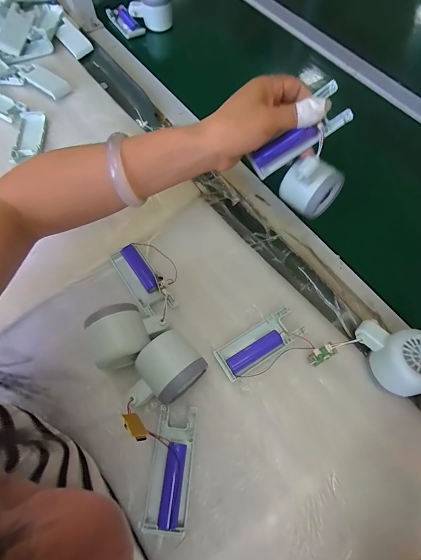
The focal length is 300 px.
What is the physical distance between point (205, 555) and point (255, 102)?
401 millimetres

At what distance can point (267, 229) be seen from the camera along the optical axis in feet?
1.34

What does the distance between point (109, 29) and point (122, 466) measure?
2.484ft

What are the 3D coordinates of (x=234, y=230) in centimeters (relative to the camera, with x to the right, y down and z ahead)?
(3.3, -6.7, 41.0)

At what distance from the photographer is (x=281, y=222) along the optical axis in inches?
16.33

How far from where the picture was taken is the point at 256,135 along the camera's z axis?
0.923 ft

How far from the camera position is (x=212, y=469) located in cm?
29.2

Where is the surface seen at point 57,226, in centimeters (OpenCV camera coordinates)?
(-16.5, -5.8, 32.5)

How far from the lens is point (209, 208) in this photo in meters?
0.42

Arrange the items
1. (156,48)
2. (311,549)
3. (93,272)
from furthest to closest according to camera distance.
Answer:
1. (156,48)
2. (93,272)
3. (311,549)

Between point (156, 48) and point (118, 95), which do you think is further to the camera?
point (156, 48)

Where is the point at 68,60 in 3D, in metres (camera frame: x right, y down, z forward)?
(-0.262, -0.404, 0.557)

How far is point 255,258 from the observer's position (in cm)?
39.6

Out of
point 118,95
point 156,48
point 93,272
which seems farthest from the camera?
point 156,48

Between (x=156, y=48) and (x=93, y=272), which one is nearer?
(x=93, y=272)

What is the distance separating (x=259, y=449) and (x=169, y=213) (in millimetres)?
304

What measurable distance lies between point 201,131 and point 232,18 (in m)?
0.72

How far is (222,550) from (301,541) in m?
0.07

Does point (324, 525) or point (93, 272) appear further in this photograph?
point (93, 272)

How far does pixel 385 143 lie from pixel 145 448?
0.75 meters

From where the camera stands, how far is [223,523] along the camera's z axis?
274 mm

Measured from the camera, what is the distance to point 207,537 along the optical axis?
10.58 inches

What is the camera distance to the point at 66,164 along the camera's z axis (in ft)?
0.97
